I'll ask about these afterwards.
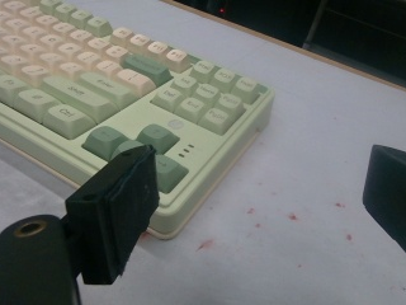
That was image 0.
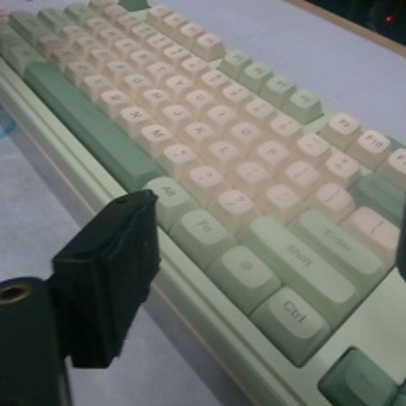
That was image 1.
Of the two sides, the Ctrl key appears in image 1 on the right.
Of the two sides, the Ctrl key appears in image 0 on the left.
